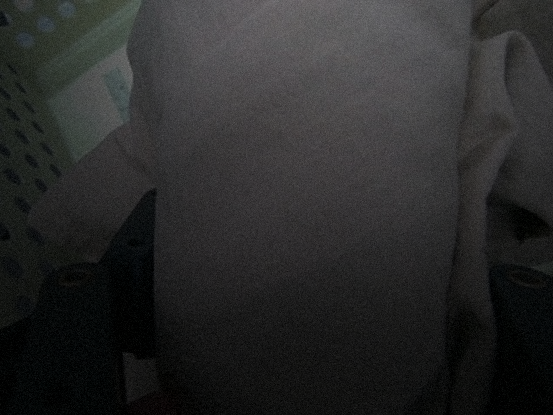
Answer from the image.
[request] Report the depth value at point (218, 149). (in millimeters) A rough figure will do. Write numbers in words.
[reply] Sixty-six millimetres.
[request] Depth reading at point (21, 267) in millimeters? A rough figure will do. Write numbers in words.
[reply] One hundred twenty-three millimetres.
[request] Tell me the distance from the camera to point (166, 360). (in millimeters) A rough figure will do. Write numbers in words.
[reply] Seventy-two millimetres.
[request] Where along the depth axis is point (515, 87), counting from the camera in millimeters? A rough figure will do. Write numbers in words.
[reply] Eighty-two millimetres.
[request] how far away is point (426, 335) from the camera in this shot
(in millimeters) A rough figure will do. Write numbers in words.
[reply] Sixty-seven millimetres.
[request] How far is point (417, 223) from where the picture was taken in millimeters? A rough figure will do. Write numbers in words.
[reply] Sixty-five millimetres.
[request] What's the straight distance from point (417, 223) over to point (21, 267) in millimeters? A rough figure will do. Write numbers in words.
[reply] One hundred twenty-seven millimetres.
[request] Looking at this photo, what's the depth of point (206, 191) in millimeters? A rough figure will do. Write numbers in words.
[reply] Sixty-eight millimetres.
